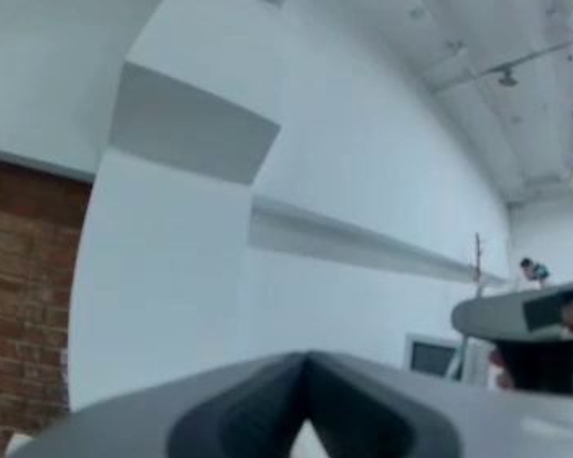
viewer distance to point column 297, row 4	35.3 in
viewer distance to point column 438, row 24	46.8 in
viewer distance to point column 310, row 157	32.6 in
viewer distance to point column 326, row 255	40.6 in
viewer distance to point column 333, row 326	39.2 in
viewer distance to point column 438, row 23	46.4 in
